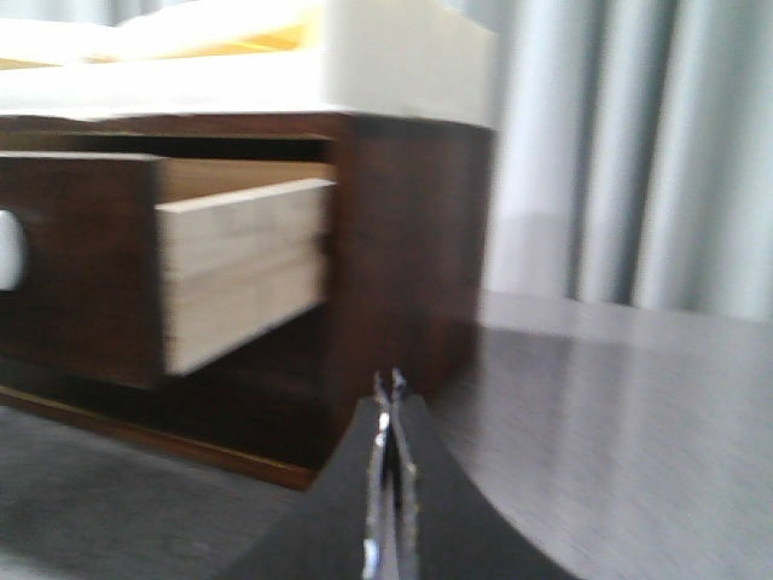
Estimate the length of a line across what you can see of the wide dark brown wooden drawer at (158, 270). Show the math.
Real size ≈ 12.4 cm
Endpoints: (24, 266), (321, 276)
Size in the image = sqrt((321 - 24)^2 + (276 - 266)^2) = 297 px
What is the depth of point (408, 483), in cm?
8.3
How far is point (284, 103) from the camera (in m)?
0.295
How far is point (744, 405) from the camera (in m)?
0.441
